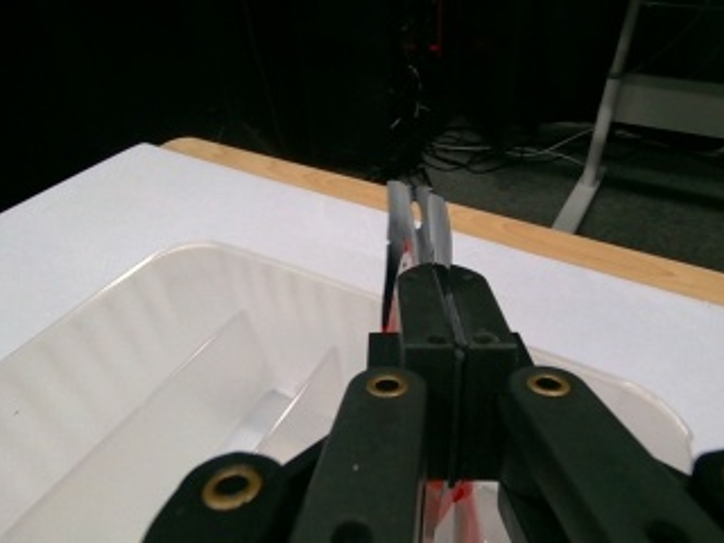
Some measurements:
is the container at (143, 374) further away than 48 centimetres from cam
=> no
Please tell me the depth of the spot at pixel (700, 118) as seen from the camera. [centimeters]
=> about 137.9 centimetres
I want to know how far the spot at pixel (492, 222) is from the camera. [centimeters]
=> about 42.5 centimetres
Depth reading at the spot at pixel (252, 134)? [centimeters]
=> about 147.7 centimetres
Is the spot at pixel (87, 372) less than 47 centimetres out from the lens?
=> yes
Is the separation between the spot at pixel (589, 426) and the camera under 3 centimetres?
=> no
